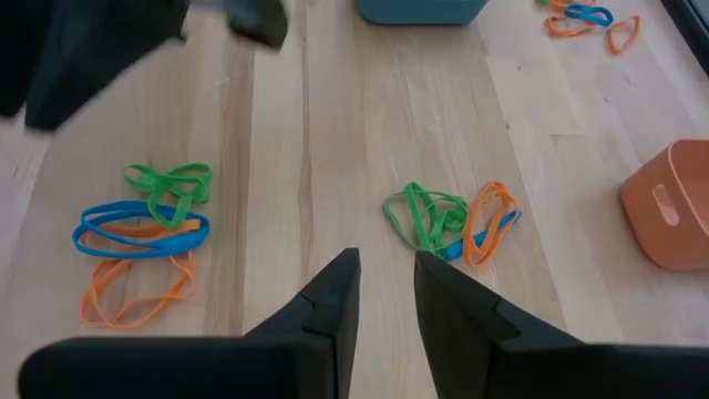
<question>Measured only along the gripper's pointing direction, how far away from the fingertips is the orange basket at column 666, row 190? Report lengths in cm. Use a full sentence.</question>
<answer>Only counting the approach direction, the orange basket at column 666, row 190 is forward of the fingertip plane by 16.8 centimetres.</answer>
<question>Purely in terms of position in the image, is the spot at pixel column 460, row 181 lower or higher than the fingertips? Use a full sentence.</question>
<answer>The spot at pixel column 460, row 181 is higher in the image.</answer>
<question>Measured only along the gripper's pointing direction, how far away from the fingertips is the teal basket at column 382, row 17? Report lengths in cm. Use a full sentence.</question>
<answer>Only counting the approach direction, the teal basket at column 382, row 17 is forward of the fingertip plane by 29.8 centimetres.</answer>
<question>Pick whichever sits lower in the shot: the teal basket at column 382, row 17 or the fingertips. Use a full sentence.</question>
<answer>In the shot, the fingertips appear lower than the teal basket at column 382, row 17.</answer>
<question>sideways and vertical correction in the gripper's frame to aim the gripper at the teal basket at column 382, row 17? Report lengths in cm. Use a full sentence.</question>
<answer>The in-plane displacement from the gripper axis to the teal basket at column 382, row 17 amounts to 1.5 centimetres right and 10.1 centimetres up.</answer>
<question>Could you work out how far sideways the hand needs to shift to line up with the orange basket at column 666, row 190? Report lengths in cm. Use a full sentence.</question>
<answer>Lining my fingers up with the orange basket at column 666, row 190 takes a sideways move of 23.2 centimetres right.</answer>
